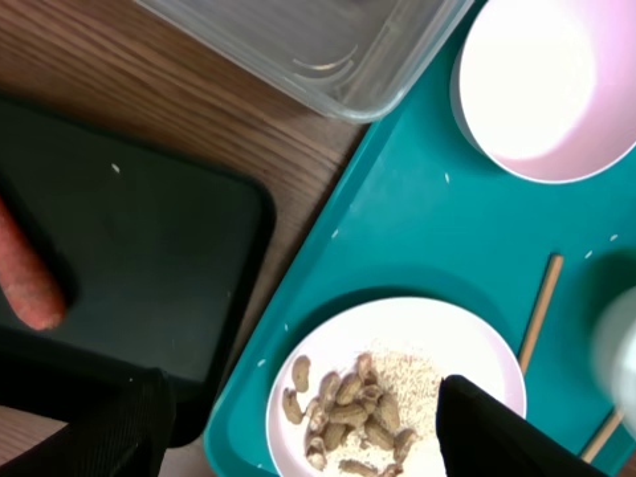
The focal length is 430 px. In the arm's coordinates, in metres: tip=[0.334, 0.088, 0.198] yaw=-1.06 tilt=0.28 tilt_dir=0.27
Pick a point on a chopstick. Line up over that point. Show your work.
Chopstick: pixel (554, 264)
Going straight down, the gripper lands at: (285, 235)
Error right in the image ≈ 0.190 m
Error up in the image ≈ -0.021 m
Image right, in the arm's axes = (cos(yaw), sin(yaw)) = (cos(-1.06), sin(-1.06)) = (0.489, -0.872)
Image up, in the arm's axes = (-sin(yaw), cos(yaw)) = (0.872, 0.489)
Move = error right × image right + error up × image up = 0.190 × (0.489, -0.872) + (-0.021) × (0.872, 0.489) = (0.075, -0.176) m
Goal = tip + move = (0.334, 0.088) + (0.075, -0.176) = (0.409, -0.088) m
Distance to move = √(0.075² + (-0.176)²) = 0.191 m
Already lined up (within 0.02 m)? 0.191 ≥ 0.02, so no
